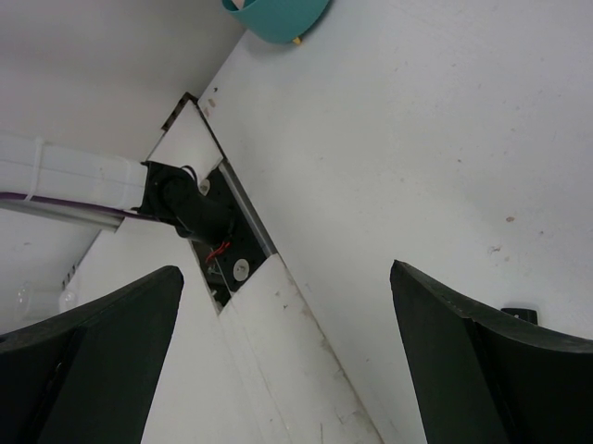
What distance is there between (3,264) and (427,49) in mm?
944

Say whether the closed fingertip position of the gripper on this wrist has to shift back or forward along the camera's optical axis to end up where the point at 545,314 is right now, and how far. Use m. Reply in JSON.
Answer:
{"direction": "forward", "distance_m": 0.117}

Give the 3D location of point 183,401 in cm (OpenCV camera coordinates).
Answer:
(-16.1, 25.0, 51.2)

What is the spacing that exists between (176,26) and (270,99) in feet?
0.761

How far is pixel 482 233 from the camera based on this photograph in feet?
1.010

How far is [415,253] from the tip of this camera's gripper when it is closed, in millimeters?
224

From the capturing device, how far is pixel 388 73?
1.339 ft

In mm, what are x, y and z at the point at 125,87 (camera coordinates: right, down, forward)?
(-307, -245, 646)

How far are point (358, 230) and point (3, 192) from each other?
0.337m

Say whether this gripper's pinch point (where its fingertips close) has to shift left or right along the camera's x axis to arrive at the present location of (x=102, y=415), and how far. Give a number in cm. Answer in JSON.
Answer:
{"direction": "left", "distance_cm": 4.3}

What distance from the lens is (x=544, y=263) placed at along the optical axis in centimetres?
27.4

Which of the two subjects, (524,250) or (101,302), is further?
(524,250)

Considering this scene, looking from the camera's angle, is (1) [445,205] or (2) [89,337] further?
(1) [445,205]

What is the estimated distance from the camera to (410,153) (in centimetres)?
36.8

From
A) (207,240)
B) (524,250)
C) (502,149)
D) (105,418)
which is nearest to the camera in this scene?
(105,418)

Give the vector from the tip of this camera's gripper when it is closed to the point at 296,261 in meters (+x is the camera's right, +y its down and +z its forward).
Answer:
(0.003, 0.024, 0.286)

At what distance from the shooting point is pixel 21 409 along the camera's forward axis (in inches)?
2.55

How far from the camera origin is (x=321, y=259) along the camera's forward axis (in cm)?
41.1

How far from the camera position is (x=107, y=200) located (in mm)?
384

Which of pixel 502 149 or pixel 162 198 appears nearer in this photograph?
pixel 502 149

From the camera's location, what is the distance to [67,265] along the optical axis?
888 millimetres

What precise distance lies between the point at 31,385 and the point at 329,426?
34.4cm

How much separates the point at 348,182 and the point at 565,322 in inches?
9.23

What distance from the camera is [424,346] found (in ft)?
0.362

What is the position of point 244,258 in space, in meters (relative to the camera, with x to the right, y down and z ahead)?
(-0.072, 0.045, 0.490)

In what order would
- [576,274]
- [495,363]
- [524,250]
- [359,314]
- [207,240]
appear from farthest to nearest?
1. [207,240]
2. [359,314]
3. [524,250]
4. [576,274]
5. [495,363]

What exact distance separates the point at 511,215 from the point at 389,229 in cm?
10.9
